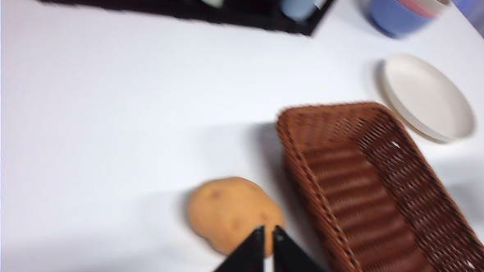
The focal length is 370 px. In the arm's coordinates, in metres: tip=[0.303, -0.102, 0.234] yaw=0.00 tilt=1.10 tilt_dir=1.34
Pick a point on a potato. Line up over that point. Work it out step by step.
Potato: pixel (234, 215)
Going straight down, the gripper lands: below the image
Offset right in the image ≈ 0.033 m
Offset up in the image ≈ 0.105 m
Image right, in the arm's axes = (cos(yaw), sin(yaw)) = (cos(0.00), sin(0.00)) = (1.000, 0.000)
Image up, in the arm's axes = (-sin(yaw), cos(yaw)) = (0.000, 1.000)
Move = offset right * image right + offset up * image up = 0.033 * (1.000, 0.000) + 0.105 * (0.000, 1.000) = (0.033, 0.105) m
New position = tip + move = (0.303, -0.102) + (0.033, 0.105) = (0.336, 0.003) m
Length of the move = sqrt(0.033^2 + 0.105^2) = 0.110 m
Already lined up (within 0.02 m)? 0.110 >= 0.02, so no
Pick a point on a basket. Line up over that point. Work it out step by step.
Basket: pixel (385, 212)
Going straight down, the gripper lands: below the image
Offset right in the image ≈ 0.239 m
Offset up in the image ≈ 0.181 m
Image right, in the arm's axes = (cos(yaw), sin(yaw)) = (cos(0.00), sin(0.00)) = (1.000, 0.000)
Image up, in the arm's axes = (-sin(yaw), cos(yaw)) = (0.000, 1.000)
Move = offset right * image right + offset up * image up = 0.239 * (1.000, 0.000) + 0.181 * (0.000, 1.000) = (0.239, 0.181) m
New position = tip + move = (0.303, -0.102) + (0.239, 0.181) = (0.542, 0.079) m
Length of the move = sqrt(0.239^2 + 0.181^2) = 0.300 m
Already lined up (within 0.02 m)? 0.300 >= 0.02, so no
